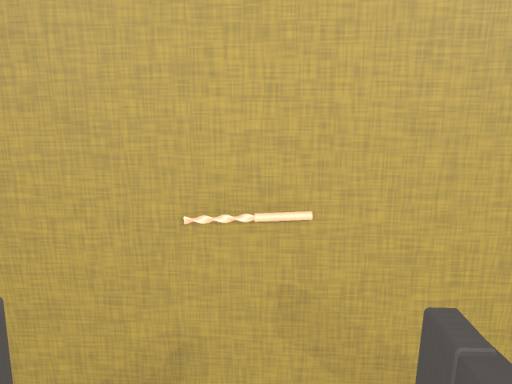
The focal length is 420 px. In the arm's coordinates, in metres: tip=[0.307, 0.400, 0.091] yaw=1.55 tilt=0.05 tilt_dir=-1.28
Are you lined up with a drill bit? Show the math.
Drill bit: at (252, 218)
Where the gripper would land: (248, 221)
Offset right in the image ≈ 0.002 m
Offset up in the image ≈ 0.003 m
Image right, in the arm's axes = (cos(yaw), sin(yaw)) = (cos(1.55), sin(1.55)) = (0.021, 1.000)
Image up, in the arm's axes = (-sin(yaw), cos(yaw)) = (-1.000, 0.021)
Move = offset right × image right + offset up × image up = 0.002 × (0.021, 1.000) + 0.003 × (-1.000, 0.021) = (-0.003, 0.002) m
Goal = tip + move = (0.307, 0.400) + (-0.003, 0.002) = (0.304, 0.402) m
Length of the move = √((-0.003)² + 0.002²) = 0.004 m
Lined up (within 0.02 m)? 0.004 < 0.02, so yes
